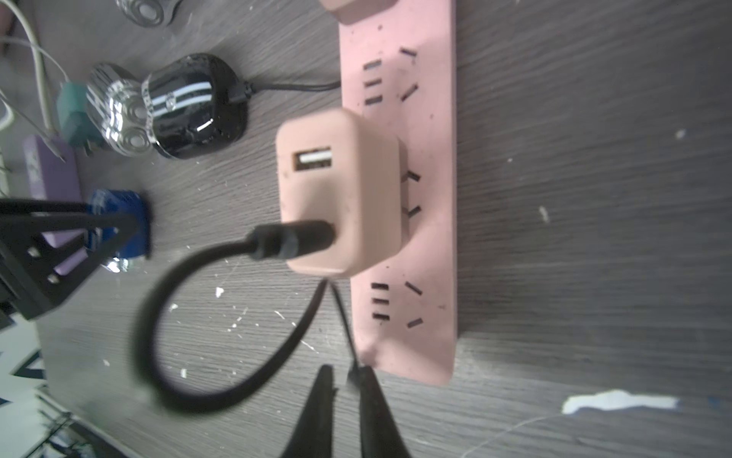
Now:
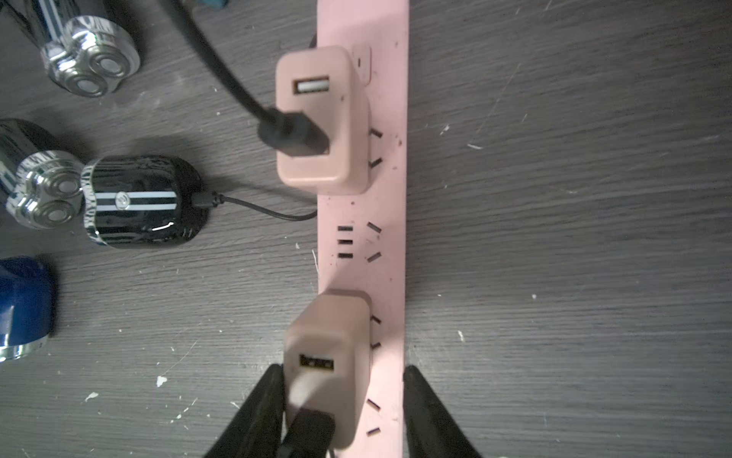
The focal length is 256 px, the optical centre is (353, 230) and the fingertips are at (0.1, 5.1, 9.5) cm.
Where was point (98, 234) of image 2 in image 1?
[159, 145]
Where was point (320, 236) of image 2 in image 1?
[344, 83]
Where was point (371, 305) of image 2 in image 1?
[406, 157]
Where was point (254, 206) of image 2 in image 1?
[283, 86]
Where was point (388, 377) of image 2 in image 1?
[430, 251]
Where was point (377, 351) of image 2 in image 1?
[415, 219]
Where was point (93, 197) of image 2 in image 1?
[151, 106]
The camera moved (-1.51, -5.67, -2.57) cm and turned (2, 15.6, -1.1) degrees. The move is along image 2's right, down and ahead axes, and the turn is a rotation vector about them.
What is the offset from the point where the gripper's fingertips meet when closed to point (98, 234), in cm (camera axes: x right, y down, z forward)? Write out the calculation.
Same point in image 1: (159, 145)
Lens distortion: small
Corrected for the turn = (159, 145) rotated by (-2, -15.6, 1.1) degrees = (23, 125)
Parallax in y = 125 - 234 = -109 px
Pixels from centre = 125 - 230 = -105 px
Depth = (focal length * move down - pixels from centre * move ahead) / parallax = (256 * (-5.67) - (-105) * (-2.57)) / (-109) = (-1451.52 - 269.85) / (-109) = -1721.37 / (-109) = 15.8 cm
Right of the camera = (x - centre x) * depth / focal length = (98 - 353) * 15.8 / 256 = -15.7 cm
Down from the camera = (y - centre y) * depth / focal length = (234 - 230) * 15.8 / 256 = 0.2 cm
Offset = (right, down, depth) - fingertips = (-15.7, 0.2, 15.8) - (0.1, 5.1, 9.5) = (-15.8, -4.9, 6.3) cm
Between the fingers? no
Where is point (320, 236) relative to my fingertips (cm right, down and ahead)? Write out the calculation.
Same point in image 1: (344, 83)
Lens distortion: small
Corrected for the turn = (344, 83) rotated by (-2, -15.6, 1.1) degrees = (276, 87)
Parallax in y = 87 - 236 = -149 px
Pixels from centre = 87 - 230 = -143 px
Depth = (focal length * move down - pixels from centre * move ahead) / parallax = (256 * (-5.67) - (-143) * (-2.57)) / (-149) = (-1451.52 - 367.51) / (-149) = -1819.03 / (-149) = 12.2 cm
Right of the camera = (x - centre x) * depth / focal length = (320 - 353) * 12.2 / 256 = -1.6 cm
Down from the camera = (y - centre y) * depth / focal length = (236 - 230) * 12.2 / 256 = 0.3 cm
Offset = (right, down, depth) - fingertips = (-1.6, 0.3, 12.2) - (0.1, 5.1, 9.5) = (-1.7, -4.8, 2.7) cm
Between the fingers? no
